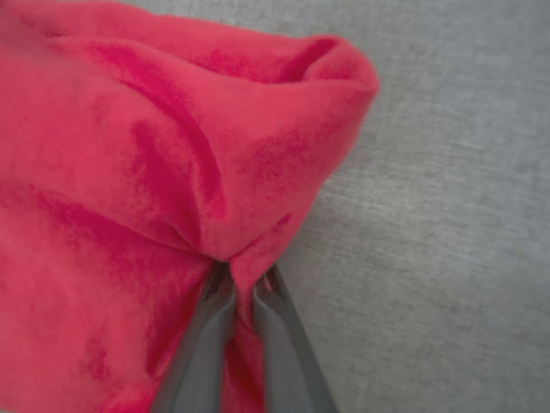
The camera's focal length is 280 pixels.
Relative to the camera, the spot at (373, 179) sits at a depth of 3.8 inches.
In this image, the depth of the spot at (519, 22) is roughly 4.0 inches.
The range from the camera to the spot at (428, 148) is 3.9 inches.
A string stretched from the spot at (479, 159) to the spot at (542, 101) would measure 1.1 inches.
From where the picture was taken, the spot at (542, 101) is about 3.9 inches away.
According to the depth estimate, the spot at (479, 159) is 3.9 inches from the camera.
